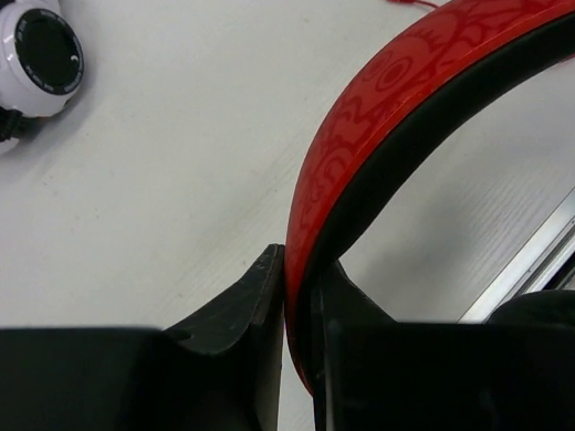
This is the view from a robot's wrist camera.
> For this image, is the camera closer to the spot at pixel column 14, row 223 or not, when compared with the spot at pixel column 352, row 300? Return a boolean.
false
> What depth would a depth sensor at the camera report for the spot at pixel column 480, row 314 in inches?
13.4
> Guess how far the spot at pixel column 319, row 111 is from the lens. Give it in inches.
14.6
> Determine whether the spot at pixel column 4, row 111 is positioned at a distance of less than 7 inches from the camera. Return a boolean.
false
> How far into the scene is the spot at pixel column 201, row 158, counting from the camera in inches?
15.0
